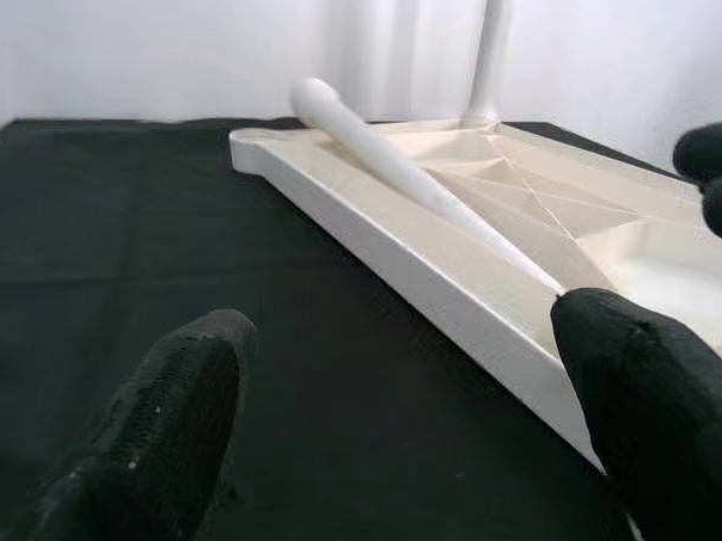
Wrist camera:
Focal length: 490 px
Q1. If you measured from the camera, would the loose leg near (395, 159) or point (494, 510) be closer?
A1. Point (494, 510).

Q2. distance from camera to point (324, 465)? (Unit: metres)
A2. 0.202m.

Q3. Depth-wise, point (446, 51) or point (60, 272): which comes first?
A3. Point (60, 272).

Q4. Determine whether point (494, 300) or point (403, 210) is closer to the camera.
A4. Point (494, 300).

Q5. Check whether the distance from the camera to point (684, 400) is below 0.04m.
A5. No.

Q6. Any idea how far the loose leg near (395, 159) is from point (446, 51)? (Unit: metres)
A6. 0.415m.

